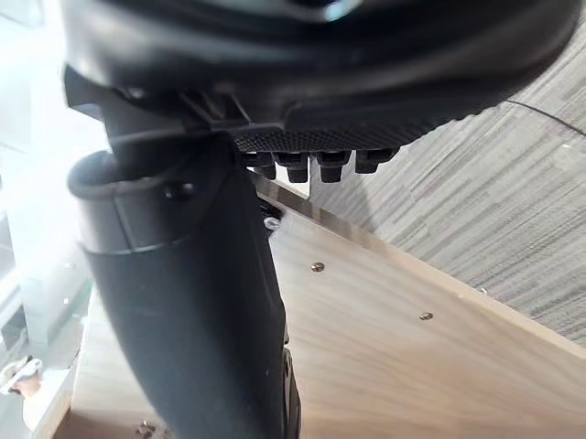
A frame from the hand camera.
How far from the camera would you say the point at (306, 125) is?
0.052 m
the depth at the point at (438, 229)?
1.059 m
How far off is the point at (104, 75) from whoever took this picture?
0.044 m
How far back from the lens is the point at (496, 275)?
0.796 m
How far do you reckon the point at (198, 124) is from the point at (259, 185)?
0.100 m
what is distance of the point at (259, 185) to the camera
0.150 m
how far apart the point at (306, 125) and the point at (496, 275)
0.951 m
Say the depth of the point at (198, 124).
0.050 m
